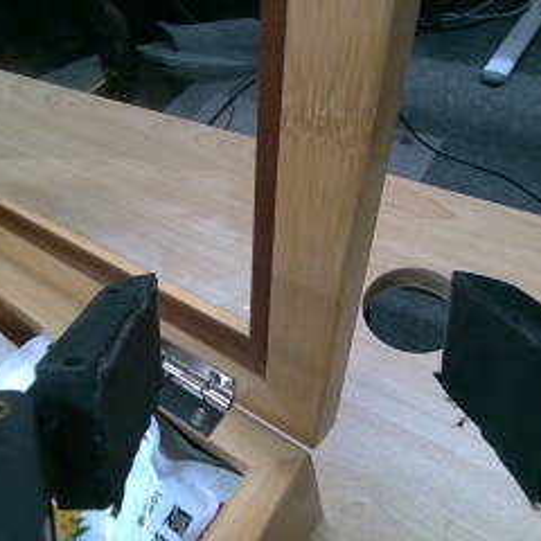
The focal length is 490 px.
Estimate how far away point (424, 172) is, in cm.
122.7
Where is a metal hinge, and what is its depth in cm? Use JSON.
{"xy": [197, 397], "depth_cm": 15.0}
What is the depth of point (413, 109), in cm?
138.0
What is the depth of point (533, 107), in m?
1.31
